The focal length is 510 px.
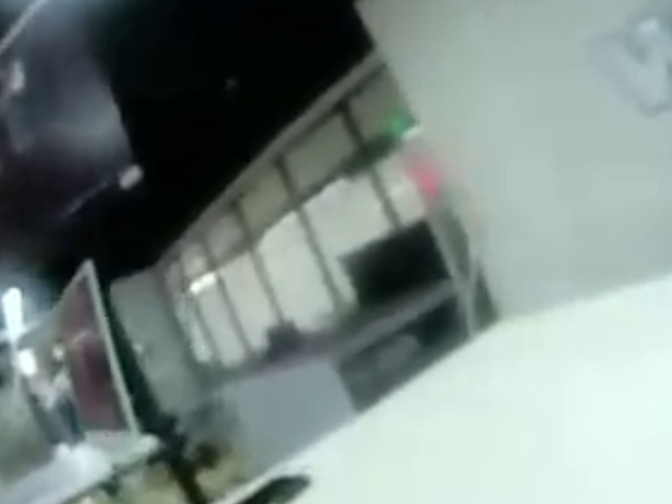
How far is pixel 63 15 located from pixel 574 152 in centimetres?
239.6

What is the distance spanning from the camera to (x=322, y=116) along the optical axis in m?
4.258

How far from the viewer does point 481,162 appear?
8.668 ft

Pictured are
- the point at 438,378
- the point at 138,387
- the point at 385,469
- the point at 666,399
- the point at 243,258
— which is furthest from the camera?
the point at 243,258

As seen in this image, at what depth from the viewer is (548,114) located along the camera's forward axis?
2405mm

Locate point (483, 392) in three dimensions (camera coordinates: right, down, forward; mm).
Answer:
(211, 197, 684)

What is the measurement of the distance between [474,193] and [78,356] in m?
2.340

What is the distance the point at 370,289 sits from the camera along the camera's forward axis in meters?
3.585

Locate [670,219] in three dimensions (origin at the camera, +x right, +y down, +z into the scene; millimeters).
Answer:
(1617, -194, 2089)

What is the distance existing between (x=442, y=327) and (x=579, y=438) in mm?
2284

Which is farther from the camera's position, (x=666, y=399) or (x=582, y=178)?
(x=582, y=178)

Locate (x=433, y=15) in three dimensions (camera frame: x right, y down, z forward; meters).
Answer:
(0.545, -1.355, 2.649)

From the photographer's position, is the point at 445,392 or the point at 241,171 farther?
the point at 241,171

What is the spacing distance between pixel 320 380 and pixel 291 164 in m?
2.707

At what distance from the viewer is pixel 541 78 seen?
7.847 ft

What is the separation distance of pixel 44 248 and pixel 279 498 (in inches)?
18.33

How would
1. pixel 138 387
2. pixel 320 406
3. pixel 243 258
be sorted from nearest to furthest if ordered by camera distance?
pixel 138 387
pixel 320 406
pixel 243 258

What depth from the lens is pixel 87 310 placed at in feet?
2.049

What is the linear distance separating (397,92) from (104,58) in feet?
11.277

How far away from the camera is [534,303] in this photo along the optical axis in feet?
8.452

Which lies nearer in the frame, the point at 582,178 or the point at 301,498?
the point at 301,498

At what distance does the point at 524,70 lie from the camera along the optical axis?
2432 millimetres

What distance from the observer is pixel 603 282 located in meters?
2.339
